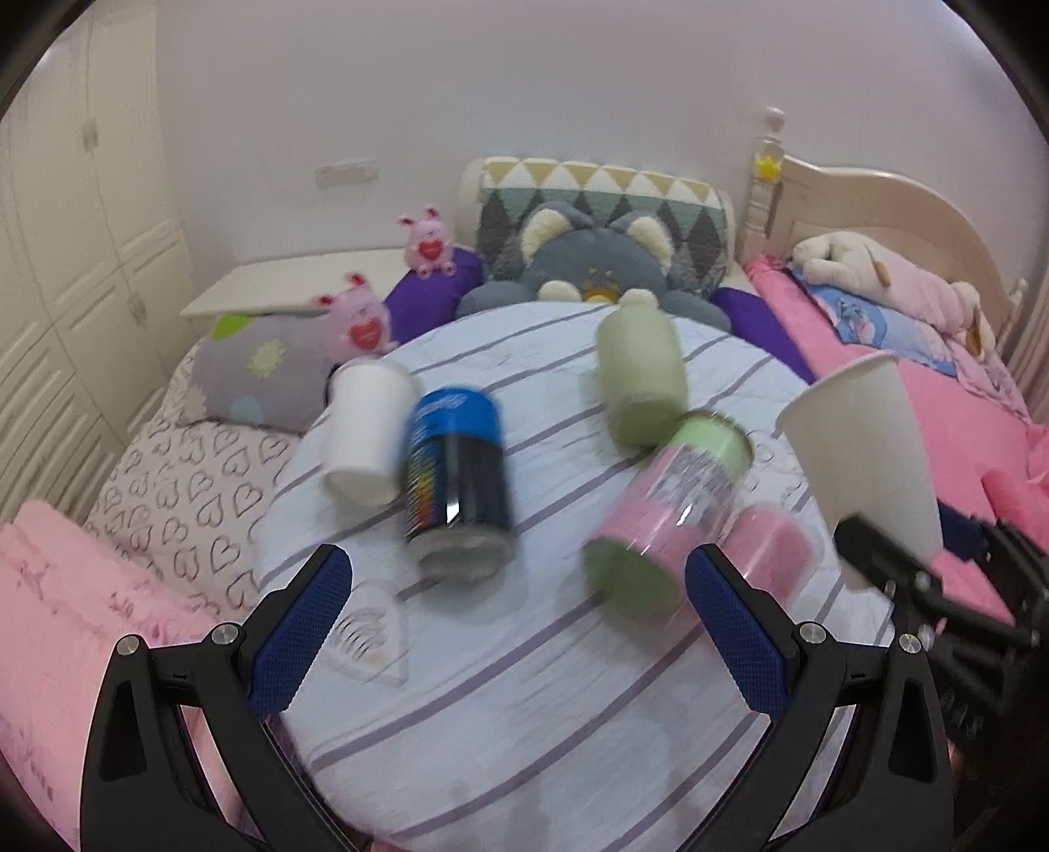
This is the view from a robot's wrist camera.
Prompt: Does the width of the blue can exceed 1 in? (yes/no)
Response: Yes

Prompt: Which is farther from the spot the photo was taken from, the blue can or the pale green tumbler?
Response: The pale green tumbler

